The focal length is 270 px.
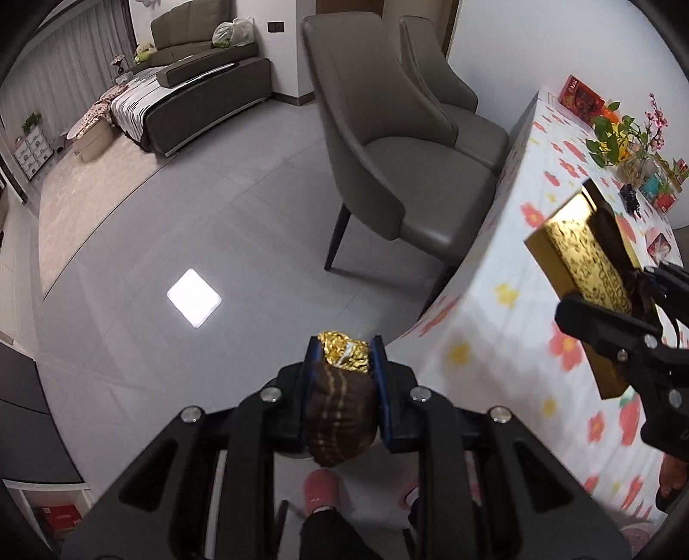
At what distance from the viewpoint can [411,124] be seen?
75.1 centimetres

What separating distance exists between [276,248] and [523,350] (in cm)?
102.9

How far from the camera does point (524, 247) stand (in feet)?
0.744

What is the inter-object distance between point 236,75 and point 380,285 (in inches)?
69.50

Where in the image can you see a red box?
(581, 97)

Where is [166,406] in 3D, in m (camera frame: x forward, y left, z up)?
(0.740, 0.674, -0.479)

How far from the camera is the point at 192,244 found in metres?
1.079

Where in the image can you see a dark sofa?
[202,82]

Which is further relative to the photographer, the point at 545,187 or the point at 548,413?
the point at 545,187

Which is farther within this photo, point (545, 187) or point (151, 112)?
point (151, 112)

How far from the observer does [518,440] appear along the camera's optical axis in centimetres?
5.0

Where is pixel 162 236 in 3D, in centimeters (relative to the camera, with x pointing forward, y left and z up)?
(109.4, 92.6, 21.6)

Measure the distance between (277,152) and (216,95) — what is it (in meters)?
0.722

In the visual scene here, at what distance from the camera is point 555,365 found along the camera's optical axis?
0.170 m

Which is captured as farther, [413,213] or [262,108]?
[262,108]

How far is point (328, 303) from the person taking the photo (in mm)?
981

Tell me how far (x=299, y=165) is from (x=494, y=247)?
134.4 cm

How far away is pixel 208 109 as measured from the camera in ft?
4.521

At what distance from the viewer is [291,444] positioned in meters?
0.062

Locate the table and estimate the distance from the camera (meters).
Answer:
[508,327], 0.186 meters
